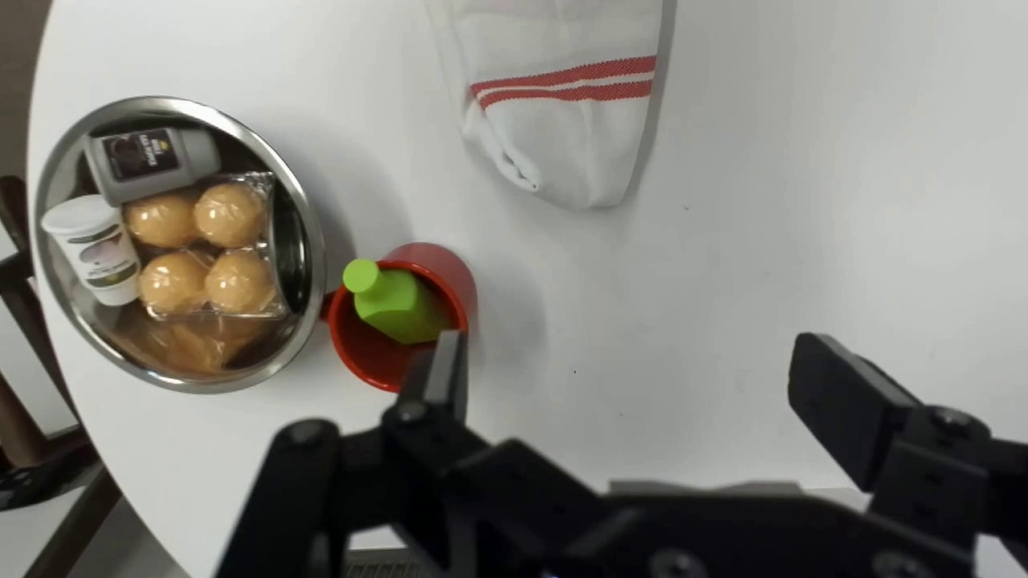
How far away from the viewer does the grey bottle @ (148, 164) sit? 15.7 inches
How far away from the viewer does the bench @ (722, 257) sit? 16.7 inches
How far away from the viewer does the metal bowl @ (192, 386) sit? 16.0 inches
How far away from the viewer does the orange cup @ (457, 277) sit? 15.9 inches
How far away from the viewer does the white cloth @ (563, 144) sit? 14.3 inches
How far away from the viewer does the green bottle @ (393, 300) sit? 14.5 inches
